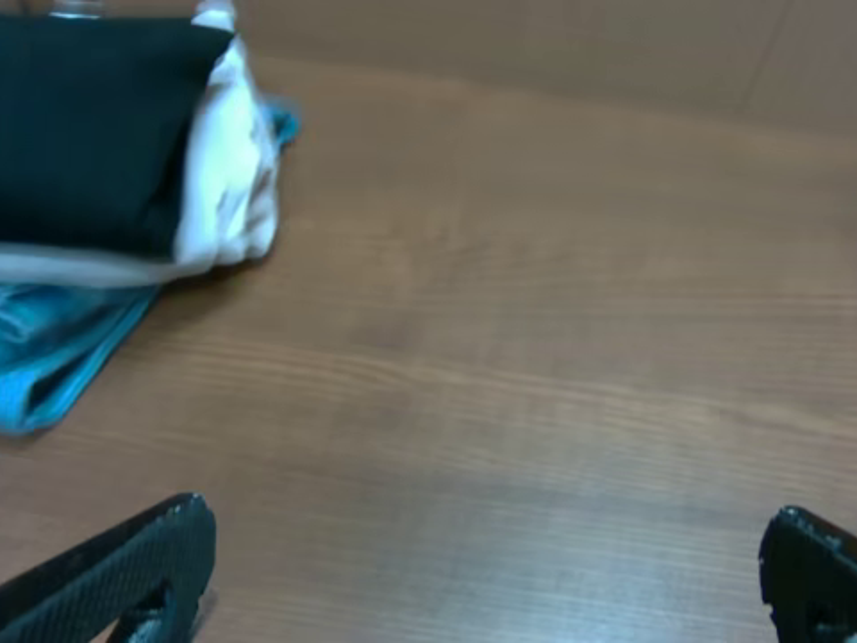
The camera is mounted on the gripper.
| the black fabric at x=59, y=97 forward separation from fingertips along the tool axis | 20.7 cm. |
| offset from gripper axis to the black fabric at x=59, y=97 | Left: 19.6 cm; up: 5.0 cm. |
